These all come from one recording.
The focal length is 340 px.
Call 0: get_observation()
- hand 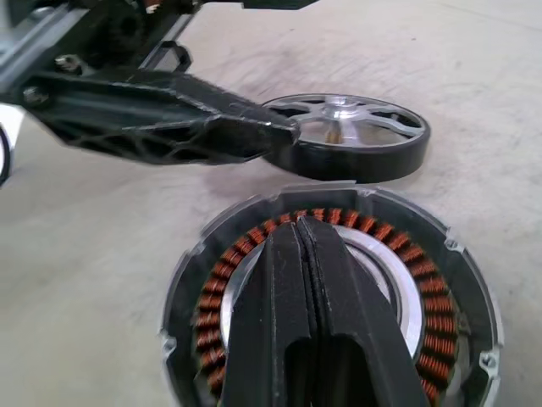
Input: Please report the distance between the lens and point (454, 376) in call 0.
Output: 0.091 m
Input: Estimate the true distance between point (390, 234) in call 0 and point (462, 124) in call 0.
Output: 0.104 m
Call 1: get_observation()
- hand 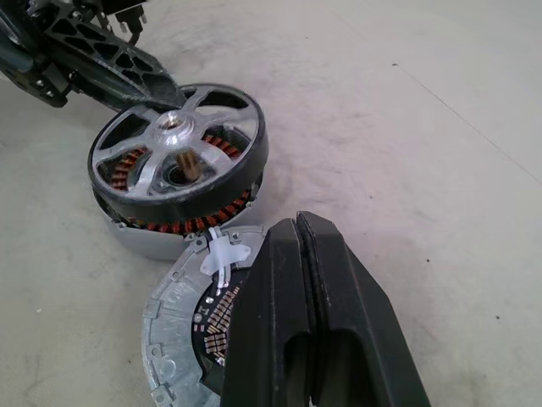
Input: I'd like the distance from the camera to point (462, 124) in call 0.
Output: 0.178 m
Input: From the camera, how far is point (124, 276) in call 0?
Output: 0.141 m
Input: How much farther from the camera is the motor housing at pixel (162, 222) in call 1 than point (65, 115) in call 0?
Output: 0.038 m
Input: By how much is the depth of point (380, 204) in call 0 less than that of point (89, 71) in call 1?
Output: 0.023 m
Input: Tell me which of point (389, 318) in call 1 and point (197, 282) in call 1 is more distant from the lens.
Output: Point (197, 282) in call 1
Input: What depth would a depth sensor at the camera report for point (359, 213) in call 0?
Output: 0.120 m
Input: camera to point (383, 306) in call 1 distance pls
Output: 0.064 m
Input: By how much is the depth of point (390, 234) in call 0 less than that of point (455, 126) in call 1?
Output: 0.103 m
